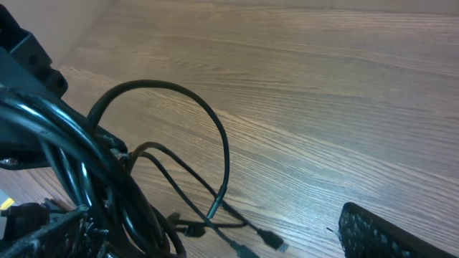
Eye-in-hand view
Prompt: Need to align with the small black plug at (273, 240): what's my horizontal and vertical correction? Answer in a sentence.
Response: You'd go 7.8cm right and 27.1cm down.

Prompt: Let me know the depth of the small black plug at (273, 240). Tell me briefly.
Response: Roughly 39.9cm from the viewpoint.

